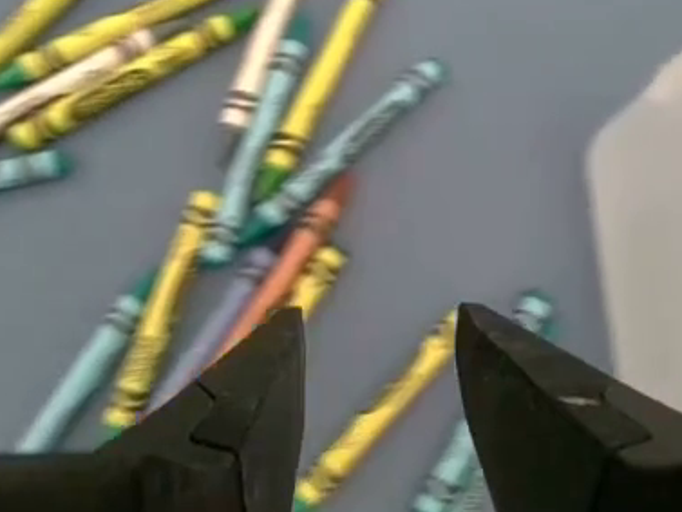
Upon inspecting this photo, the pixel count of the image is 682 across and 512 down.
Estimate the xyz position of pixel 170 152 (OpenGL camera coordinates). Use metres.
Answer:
(-0.056, 0.034, -0.193)

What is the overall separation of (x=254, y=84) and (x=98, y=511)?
0.568 ft

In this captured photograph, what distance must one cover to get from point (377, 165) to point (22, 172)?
0.115 metres

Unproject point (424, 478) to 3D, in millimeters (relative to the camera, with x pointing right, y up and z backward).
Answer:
(27, -72, -194)

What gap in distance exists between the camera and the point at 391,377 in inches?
7.70

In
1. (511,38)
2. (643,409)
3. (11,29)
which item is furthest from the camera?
(511,38)

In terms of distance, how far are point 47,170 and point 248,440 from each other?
15.2cm

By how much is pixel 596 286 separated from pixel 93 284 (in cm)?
16.9

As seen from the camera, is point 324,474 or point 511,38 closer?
point 324,474

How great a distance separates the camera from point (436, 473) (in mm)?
190

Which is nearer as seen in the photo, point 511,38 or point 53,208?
point 53,208

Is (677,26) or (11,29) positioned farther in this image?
(677,26)

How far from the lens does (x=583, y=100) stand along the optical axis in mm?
212

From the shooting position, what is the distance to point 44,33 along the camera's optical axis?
19.0cm

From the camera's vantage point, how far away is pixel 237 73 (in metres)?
0.198

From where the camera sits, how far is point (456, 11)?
0.209 meters

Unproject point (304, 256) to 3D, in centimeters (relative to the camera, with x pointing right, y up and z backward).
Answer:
(-1.2, 0.0, -19.0)

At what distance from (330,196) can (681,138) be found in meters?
0.100

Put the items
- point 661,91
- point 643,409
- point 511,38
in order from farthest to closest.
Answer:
point 511,38 → point 661,91 → point 643,409

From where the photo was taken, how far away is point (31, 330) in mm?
183

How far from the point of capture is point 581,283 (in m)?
0.206

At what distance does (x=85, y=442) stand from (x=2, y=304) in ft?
0.166

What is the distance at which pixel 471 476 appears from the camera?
19.0cm
